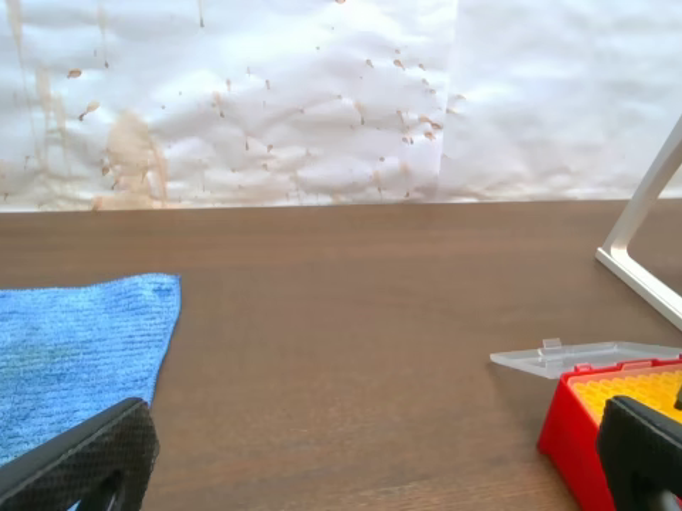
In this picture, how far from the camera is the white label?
The camera can't see the white label from here.
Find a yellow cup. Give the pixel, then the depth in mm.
I can't see the yellow cup here.
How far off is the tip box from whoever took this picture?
249 millimetres.
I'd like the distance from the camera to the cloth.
344 millimetres.
